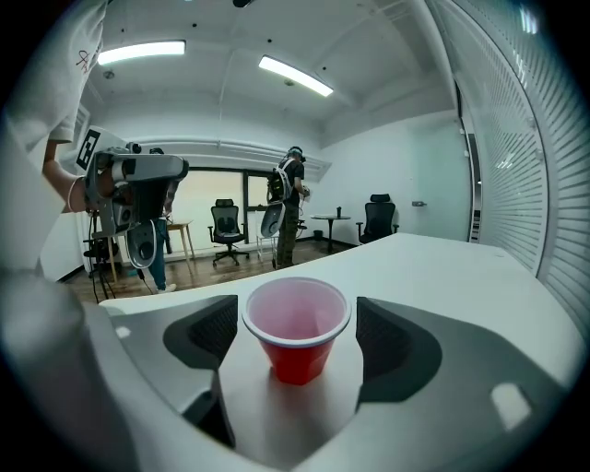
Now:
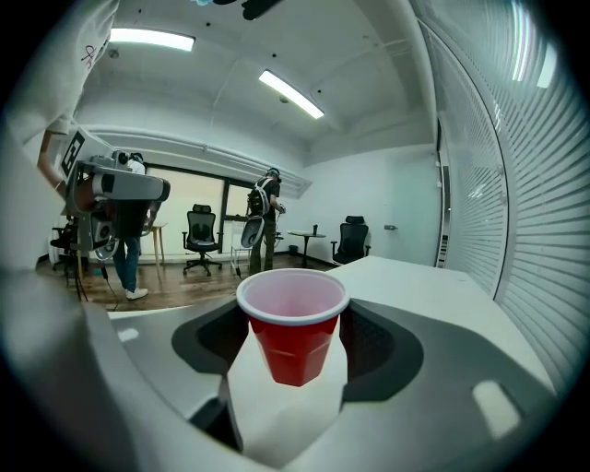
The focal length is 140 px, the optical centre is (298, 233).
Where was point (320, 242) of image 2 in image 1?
[345, 225]
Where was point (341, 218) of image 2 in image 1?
[365, 197]
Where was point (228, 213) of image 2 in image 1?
[250, 204]
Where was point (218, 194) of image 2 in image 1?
[238, 187]
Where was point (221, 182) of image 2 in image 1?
[240, 174]
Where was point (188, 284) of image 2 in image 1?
[218, 274]
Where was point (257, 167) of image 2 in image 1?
[273, 155]
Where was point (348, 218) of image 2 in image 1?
[372, 196]
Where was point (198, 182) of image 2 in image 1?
[217, 178]
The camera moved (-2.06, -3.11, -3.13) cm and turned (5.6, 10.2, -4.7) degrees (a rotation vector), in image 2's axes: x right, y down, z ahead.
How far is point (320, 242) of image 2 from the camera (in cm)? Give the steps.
Match in image 1: (345, 225)
Lens distortion: small
Without the rotation = (345, 225) rotated by (-5.6, -10.2, 4.7) degrees = (319, 241)
Shift in x = 319 - 320 = -1 px, too small to triangulate
Estimated depth ≈ 337.1 cm
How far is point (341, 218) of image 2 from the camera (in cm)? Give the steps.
Match in image 1: (365, 197)
Lens distortion: small
Without the rotation = (365, 197) rotated by (-5.6, -10.2, 4.7) degrees = (338, 217)
Shift in x = 338 - 341 = -3 px, too small to triangulate
Estimated depth ≈ 298.1 cm
